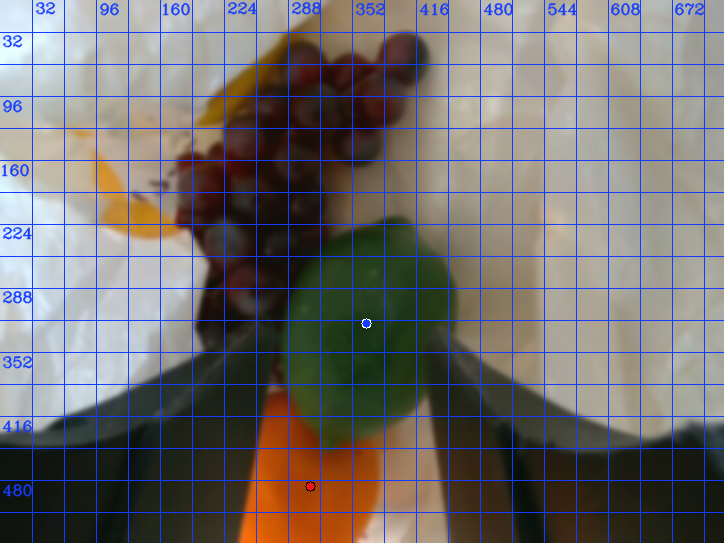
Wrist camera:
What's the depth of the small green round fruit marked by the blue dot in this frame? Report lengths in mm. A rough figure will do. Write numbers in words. one hundred seventy-three millimetres
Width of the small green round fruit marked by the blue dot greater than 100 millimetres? nope
